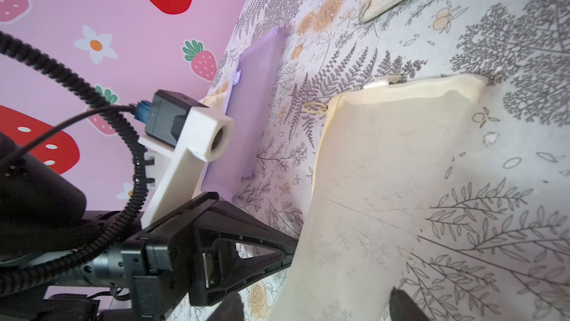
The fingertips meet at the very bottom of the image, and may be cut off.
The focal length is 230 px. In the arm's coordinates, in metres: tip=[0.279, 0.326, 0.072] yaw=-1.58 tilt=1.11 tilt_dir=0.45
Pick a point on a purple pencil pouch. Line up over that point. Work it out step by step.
Purple pencil pouch: pixel (254, 76)
Where the gripper would land: (384, 305)
Offset right in the picture ≈ -0.143 m
Offset up in the picture ≈ 0.261 m
Picture right, in the arm's axes = (cos(yaw), sin(yaw)) = (cos(-1.58), sin(-1.58)) = (-0.009, -1.000)
Picture up, in the arm's axes = (-sin(yaw), cos(yaw)) = (1.000, -0.009)
Move = offset right · picture right + offset up · picture up = -0.143 · (-0.009, -1.000) + 0.261 · (1.000, -0.009) = (0.262, 0.141) m
New position = tip + move = (0.279, 0.326) + (0.262, 0.141) = (0.541, 0.467) m
Distance to move = √(0.262² + 0.141²) = 0.298 m
Already lined up (within 0.02 m)? 0.298 ≥ 0.02, so no
